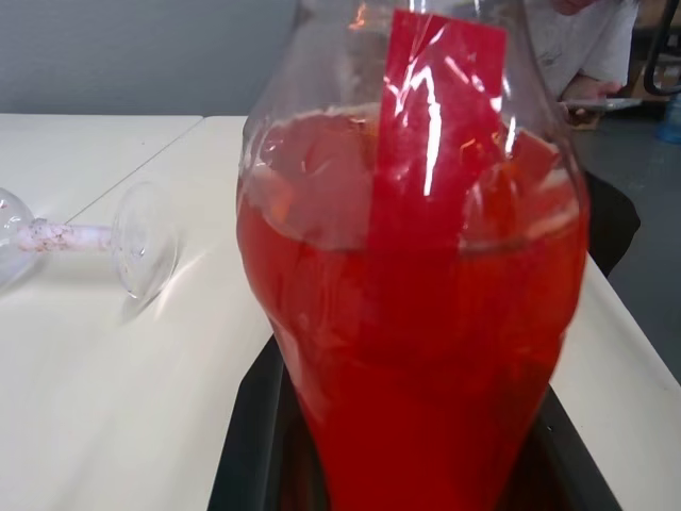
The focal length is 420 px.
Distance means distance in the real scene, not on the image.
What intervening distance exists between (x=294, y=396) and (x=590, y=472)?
0.043 meters

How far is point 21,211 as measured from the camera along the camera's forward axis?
0.250 m

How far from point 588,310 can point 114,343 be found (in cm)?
26.7

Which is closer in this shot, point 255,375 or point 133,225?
point 255,375

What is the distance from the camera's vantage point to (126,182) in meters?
0.400

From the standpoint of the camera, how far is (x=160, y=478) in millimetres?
164

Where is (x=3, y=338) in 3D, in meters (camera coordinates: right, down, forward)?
(-0.188, 0.044, 0.229)

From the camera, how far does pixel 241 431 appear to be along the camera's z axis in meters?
0.060

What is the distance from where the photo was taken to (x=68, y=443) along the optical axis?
17.7 centimetres

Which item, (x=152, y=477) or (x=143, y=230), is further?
(x=143, y=230)

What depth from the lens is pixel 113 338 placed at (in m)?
0.229

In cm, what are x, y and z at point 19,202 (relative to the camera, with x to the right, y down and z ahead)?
(-19.8, -3.4, 25.3)

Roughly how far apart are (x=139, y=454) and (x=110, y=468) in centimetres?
1.2

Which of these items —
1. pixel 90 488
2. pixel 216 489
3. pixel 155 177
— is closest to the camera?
pixel 216 489

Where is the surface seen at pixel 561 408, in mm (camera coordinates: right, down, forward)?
(36, 25, 69)

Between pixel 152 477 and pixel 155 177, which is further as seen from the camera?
pixel 155 177

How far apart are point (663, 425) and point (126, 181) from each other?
0.440 m

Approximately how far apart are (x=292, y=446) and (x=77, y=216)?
0.357 m

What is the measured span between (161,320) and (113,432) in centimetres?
7.1

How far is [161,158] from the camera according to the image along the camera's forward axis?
45.3 cm

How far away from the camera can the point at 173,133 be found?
20.48 inches

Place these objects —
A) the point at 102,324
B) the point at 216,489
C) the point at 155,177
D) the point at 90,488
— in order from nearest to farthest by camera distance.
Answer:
the point at 216,489 → the point at 90,488 → the point at 102,324 → the point at 155,177

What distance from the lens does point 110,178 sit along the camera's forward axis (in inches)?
16.07
